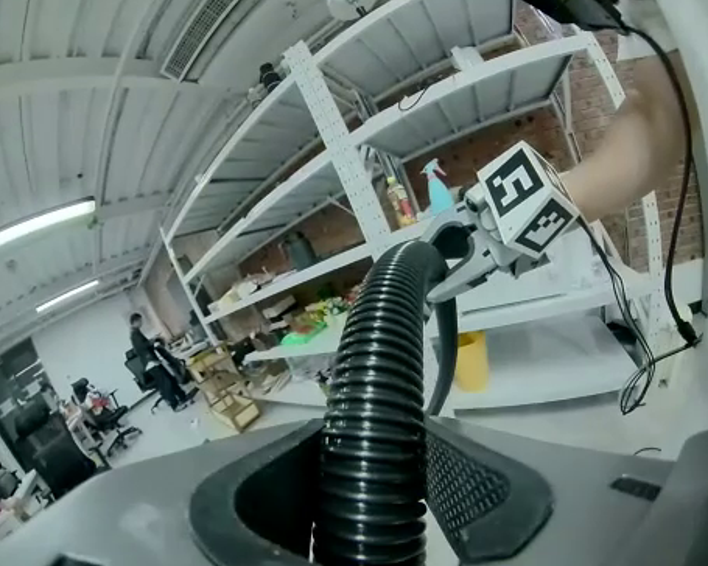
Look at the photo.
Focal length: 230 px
distance the surface at (466, 352) to the surface at (185, 173) (metres):
3.43
the surface at (221, 165) distance to camera (metres):
1.32
camera-nearest of the surface at (299, 359) and the surface at (518, 162):
surface at (518, 162)
the surface at (221, 165) distance from the surface at (518, 162) (metres):
1.64
depth to the surface at (466, 352) (metres):
0.93
the surface at (199, 122) camera range (metres):
1.97
depth at the surface at (185, 173) (metres):
2.48
lens-to-surface at (273, 391) distance (metres):
1.93
